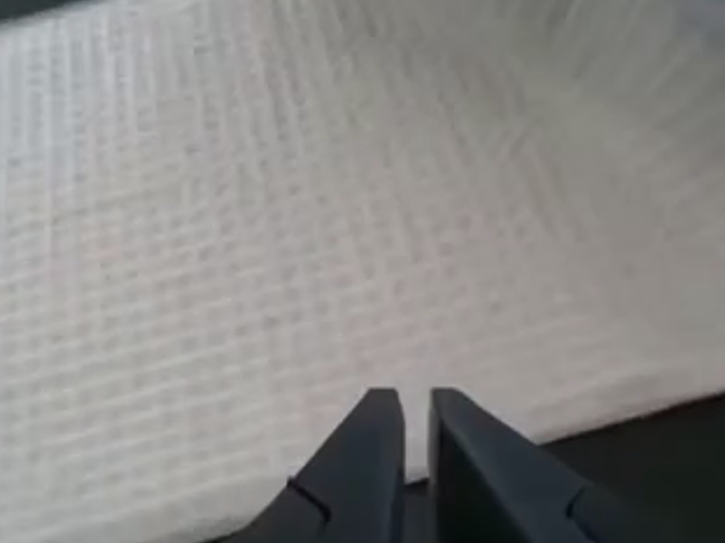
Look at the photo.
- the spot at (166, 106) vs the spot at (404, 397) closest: The spot at (404, 397)
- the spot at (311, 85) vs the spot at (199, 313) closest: The spot at (199, 313)
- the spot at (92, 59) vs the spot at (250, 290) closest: The spot at (250, 290)
